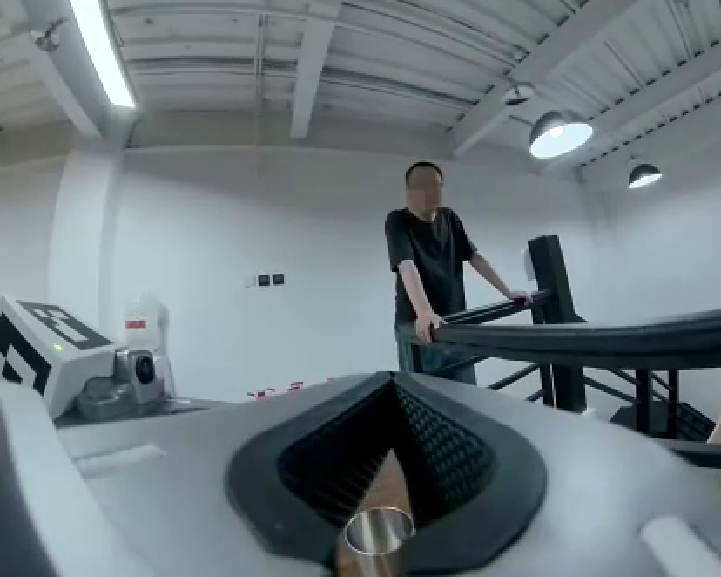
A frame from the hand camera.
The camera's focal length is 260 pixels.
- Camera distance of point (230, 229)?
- 2.18 meters.
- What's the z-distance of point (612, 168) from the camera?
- 3.29 meters.
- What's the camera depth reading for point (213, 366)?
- 2.09 meters.
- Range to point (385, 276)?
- 2.54 meters.
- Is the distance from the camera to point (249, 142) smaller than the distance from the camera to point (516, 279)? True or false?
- True.
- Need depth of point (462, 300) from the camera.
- 1.33 meters.
